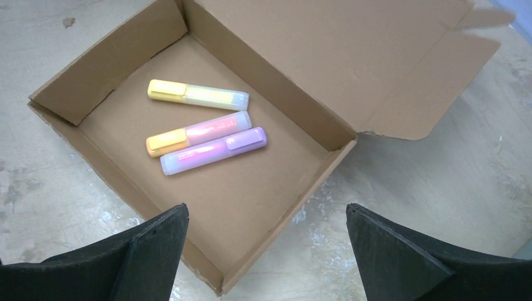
Q: Should the end effector go left or right so it's aligned with the lid at column 377, row 56?
A: right
Q: How far must the jaws travel forward to reach the level of the cardboard at column 348, row 68 in cm? Round it.
A: 19 cm
Q: In which direction and by how much should the end effector translate sideways to align with the purple highlighter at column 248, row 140 in cm? Round it.
A: left: 2 cm
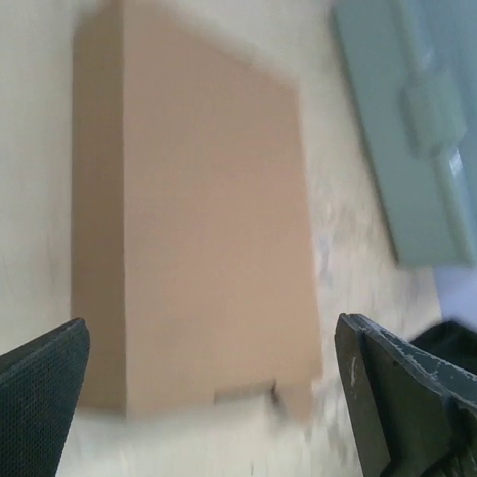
Q: Should the end effector go left or right so it's aligned with the cardboard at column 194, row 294?
A: left
Q: How far must the jaws travel forward to reach the level of the cardboard in cm? Round it.
A: 8 cm
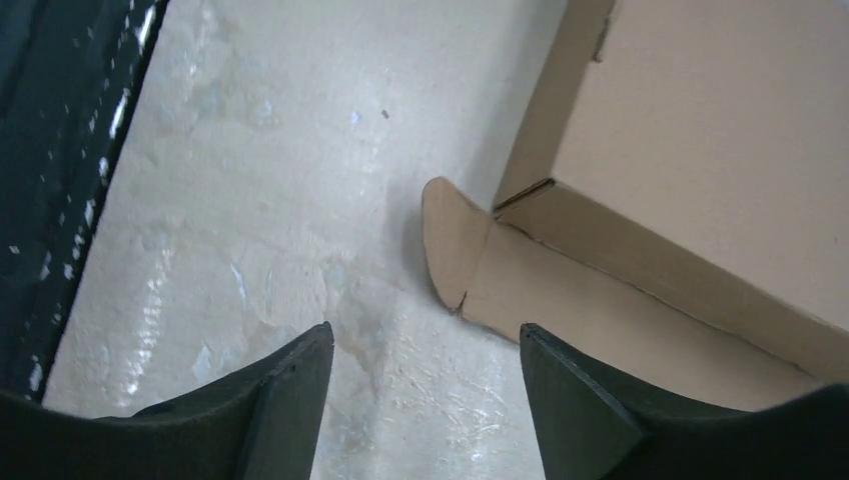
Q: Should the end effector go left or right so it's aligned with the box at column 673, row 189?
A: right
Q: How far must the jaws travel forward to reach the level of the box in cm? Round it.
A: 7 cm
